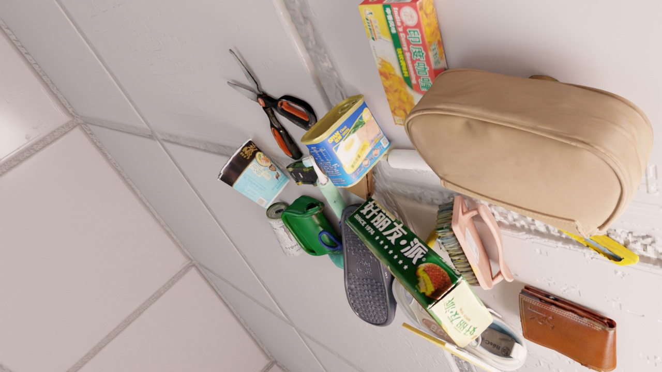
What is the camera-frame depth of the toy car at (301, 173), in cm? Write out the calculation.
Edges: (288, 173), (316, 173)
Physical size across the line of sight ≈ 5.1 cm
Size in the image = 316 - 288 = 28 px
Focal length ≈ 470 px
Depth = focal length · physical size / size in the image = 470 · 5.1 / 28 = 85.6 cm
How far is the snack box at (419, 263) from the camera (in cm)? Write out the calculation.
Edges: (362, 205), (480, 334)
Physical size across the line of sight ≈ 25.5 cm
Size in the image = √((480 - 362)² + (334 - 205)²) = 175 px
Depth = focal length · physical size / size in the image = 470 · 25.5 / 175 = 68.5 cm
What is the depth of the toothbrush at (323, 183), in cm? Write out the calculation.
Edges: (303, 157), (341, 217)
Physical size across the line of sight ≈ 11.9 cm
Size in the image = √((341 - 303)² + (217 - 157)²) = 71 px
Depth = focal length · physical size / size in the image = 470 · 11.9 / 71 = 78.8 cm
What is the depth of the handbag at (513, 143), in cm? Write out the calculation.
Edges: (414, 106), (638, 186)
Physical size across the line of sight ≈ 22.3 cm
Size in the image = √((638 - 414)² + (186 - 106)²) = 238 px
Depth = focal length · physical size / size in the image = 470 · 22.3 / 238 = 44.0 cm
